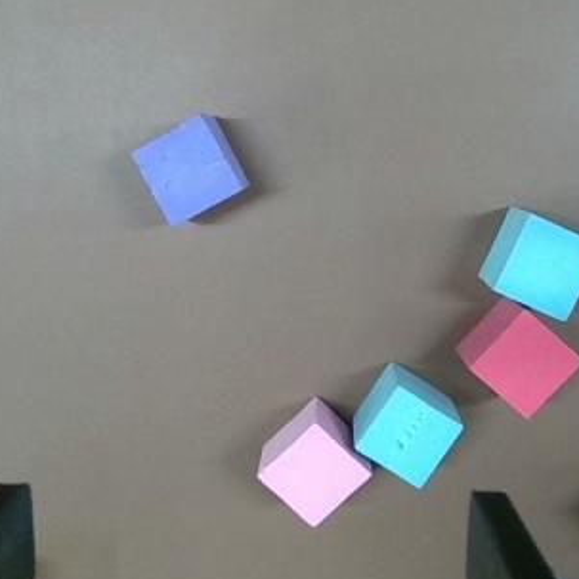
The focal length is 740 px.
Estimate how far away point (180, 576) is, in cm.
63.8
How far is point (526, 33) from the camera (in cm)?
56.6
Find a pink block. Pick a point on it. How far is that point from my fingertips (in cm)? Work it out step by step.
Where the fingertips would meet: at (251, 529), depth ≈ 16.4 cm
Pink block: at (314, 459), depth ≈ 55.6 cm
Ahead = object depth − fingertip depth = 55.6 − 16.4 = 39.2 cm
Right of the fingertips ≈ 2.2 cm
Down from the fingertips ≈ 9.6 cm
Distance = √(ahead² + right² + down²) = √(39.2² + 2.2² + 9.6²) = 40.4 cm
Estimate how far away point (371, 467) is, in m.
0.56
